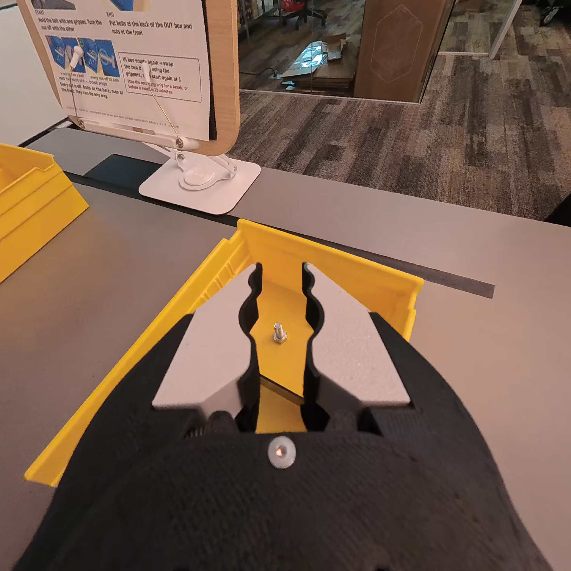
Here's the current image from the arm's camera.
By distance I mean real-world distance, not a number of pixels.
Q1. How much is the distance from pixel 6,441 to pixel 484,119?
A1. about 286.6 cm

Q2. Estimate how far from the lens pixel 6,441 is.
A2. about 27.2 cm

Q3. From the camera's point of view, how much farther is pixel 484,119 than pixel 133,155?
A3. about 128.9 cm

